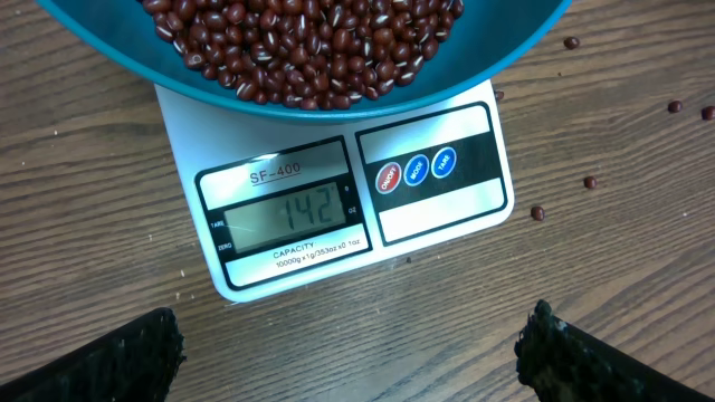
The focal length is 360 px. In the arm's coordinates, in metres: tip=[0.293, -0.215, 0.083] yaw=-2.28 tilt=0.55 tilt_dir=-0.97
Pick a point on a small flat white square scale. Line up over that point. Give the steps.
Small flat white square scale: pixel (335, 212)
Where the gripper would land: (329, 280)
Error right in the picture ≈ 0.000 m
Error up in the picture ≈ 0.033 m
Picture right, in the arm's axes = (cos(yaw), sin(yaw)) = (cos(-2.28), sin(-2.28)) = (-0.651, -0.759)
Picture up, in the arm's axes = (-sin(yaw), cos(yaw)) = (0.759, -0.651)
Move = error right × picture right + error up × picture up = 0.000 × (-0.651, -0.759) + 0.033 × (0.759, -0.651) = (0.025, -0.021) m
Target = tip + move = (0.293, -0.215) + (0.025, -0.021) = (0.318, -0.236) m
Distance to move = √(0.025² + (-0.021)²) = 0.033 m
Lined up before moving (within 0.02 m)? 0.033 ≥ 0.02, so no
